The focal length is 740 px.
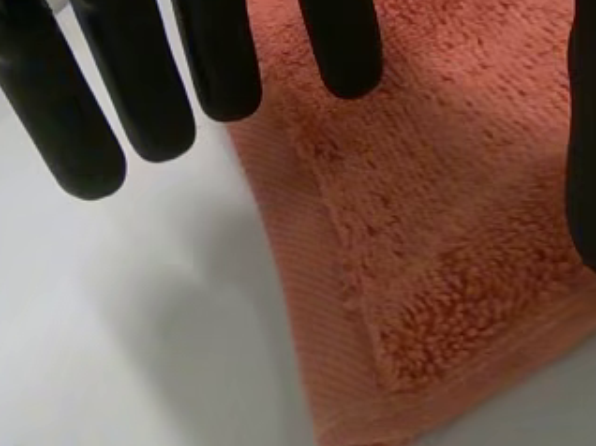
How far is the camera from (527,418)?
106mm

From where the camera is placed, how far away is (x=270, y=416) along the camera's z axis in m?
0.136

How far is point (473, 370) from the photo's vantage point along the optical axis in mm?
114

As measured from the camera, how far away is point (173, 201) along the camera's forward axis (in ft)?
0.720

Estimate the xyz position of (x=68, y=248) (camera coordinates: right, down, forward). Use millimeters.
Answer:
(-74, 8, 240)

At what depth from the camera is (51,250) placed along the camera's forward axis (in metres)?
0.247

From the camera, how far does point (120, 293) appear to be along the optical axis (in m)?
0.200

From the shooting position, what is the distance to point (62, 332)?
204mm

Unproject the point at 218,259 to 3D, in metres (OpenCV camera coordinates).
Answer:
(-0.020, 0.009, 0.183)

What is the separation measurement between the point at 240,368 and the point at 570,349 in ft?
0.223

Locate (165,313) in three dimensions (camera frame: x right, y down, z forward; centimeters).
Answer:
(-3.2, 2.2, 18.0)

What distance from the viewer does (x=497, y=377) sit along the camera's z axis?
0.367 ft

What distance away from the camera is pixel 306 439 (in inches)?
5.01
